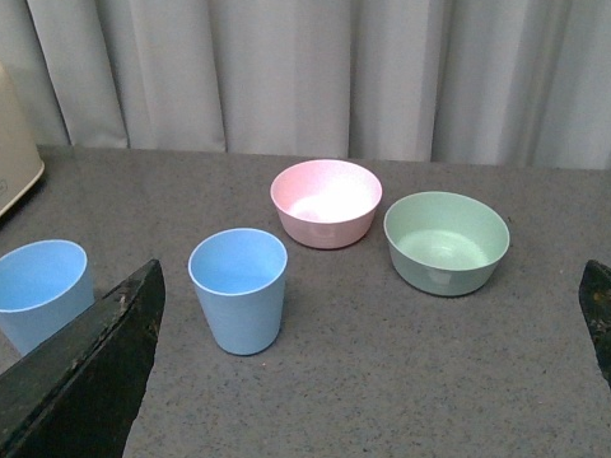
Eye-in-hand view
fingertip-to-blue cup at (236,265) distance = 348 mm
